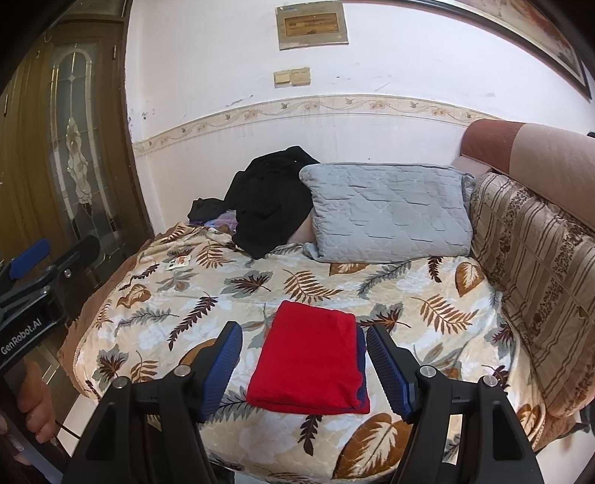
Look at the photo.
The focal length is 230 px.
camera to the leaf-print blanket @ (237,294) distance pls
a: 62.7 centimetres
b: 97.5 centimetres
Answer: a
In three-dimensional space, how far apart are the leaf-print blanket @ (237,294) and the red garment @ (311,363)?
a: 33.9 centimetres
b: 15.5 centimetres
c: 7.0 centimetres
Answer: a
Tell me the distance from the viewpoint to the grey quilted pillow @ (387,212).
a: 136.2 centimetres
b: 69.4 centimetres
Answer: b
